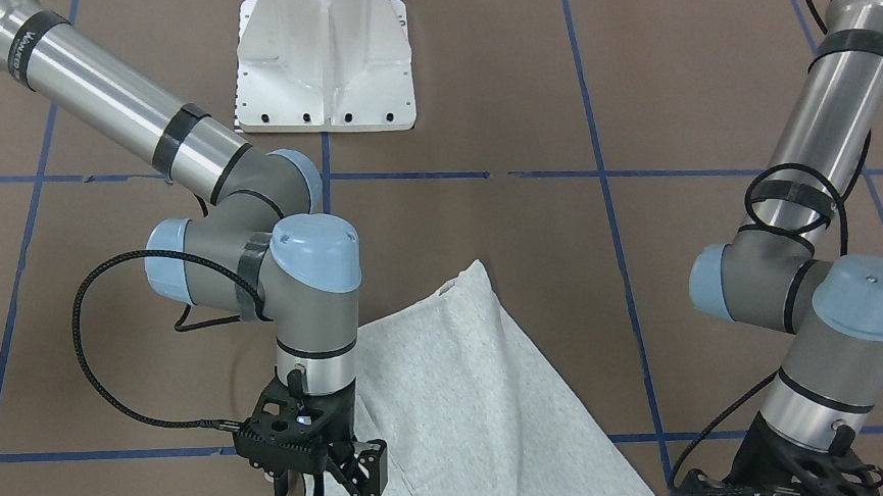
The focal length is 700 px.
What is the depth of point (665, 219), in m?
1.003
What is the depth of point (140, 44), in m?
1.087
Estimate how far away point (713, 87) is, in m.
1.112
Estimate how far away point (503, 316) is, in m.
0.899
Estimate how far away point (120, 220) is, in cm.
95.6
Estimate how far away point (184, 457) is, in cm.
81.8
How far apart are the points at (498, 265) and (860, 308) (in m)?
0.473
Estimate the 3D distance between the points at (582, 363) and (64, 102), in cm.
65.7
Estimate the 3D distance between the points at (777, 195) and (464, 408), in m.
0.399
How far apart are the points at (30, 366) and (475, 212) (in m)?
0.610
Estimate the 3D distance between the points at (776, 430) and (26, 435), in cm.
78.2
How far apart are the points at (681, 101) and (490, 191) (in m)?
0.354
